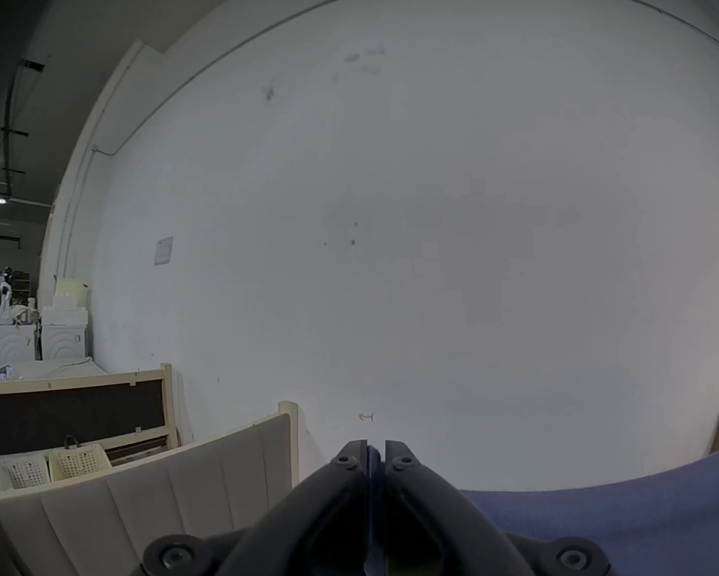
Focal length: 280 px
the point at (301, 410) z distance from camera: 0.902 m
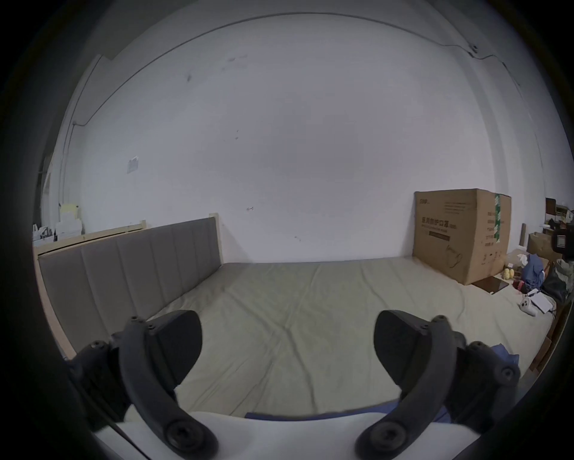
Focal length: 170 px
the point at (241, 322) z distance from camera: 0.532 m
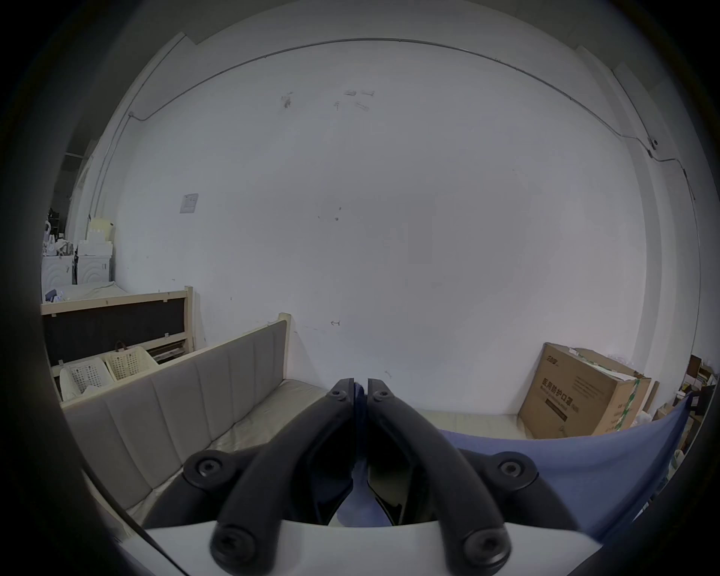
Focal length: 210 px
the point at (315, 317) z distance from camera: 1.121 m
